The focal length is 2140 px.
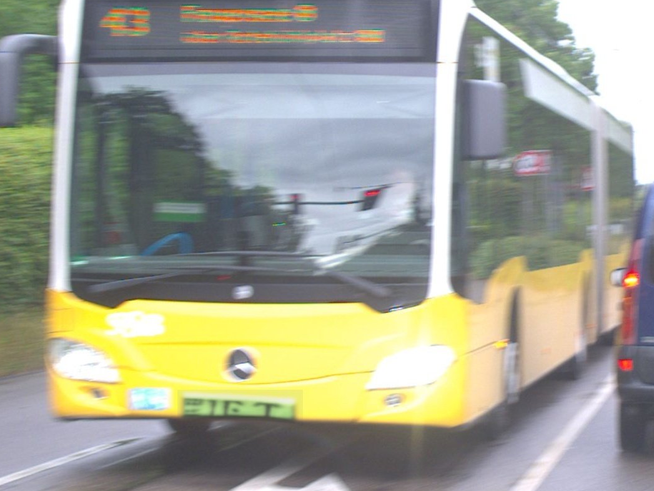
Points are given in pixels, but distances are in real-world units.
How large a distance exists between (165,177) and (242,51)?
208cm

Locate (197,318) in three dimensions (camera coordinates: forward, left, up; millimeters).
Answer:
(12520, 754, -423)

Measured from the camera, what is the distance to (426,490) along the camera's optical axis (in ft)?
39.4

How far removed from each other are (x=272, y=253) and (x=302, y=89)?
3.25ft

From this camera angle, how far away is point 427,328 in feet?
40.4

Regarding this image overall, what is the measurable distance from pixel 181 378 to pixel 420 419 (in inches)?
55.6

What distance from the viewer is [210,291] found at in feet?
40.8

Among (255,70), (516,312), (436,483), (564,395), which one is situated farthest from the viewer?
(564,395)

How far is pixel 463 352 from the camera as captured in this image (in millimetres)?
12409

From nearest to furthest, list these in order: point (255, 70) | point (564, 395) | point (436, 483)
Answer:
point (436, 483) → point (255, 70) → point (564, 395)

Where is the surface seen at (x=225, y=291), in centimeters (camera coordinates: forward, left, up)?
(1244, 59, -27)

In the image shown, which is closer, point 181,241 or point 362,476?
point 362,476

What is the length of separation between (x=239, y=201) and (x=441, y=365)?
2.64 meters

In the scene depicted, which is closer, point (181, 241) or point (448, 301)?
point (448, 301)

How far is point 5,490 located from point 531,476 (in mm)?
3061

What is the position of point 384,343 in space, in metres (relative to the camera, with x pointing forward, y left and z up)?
(12.30, -0.33, -0.56)

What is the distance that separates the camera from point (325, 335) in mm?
12348

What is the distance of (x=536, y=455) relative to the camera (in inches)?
525

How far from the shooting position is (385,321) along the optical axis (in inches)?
484

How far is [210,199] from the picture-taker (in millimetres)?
14417

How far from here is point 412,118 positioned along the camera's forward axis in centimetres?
1422

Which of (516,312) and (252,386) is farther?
(516,312)

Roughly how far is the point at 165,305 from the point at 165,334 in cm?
17
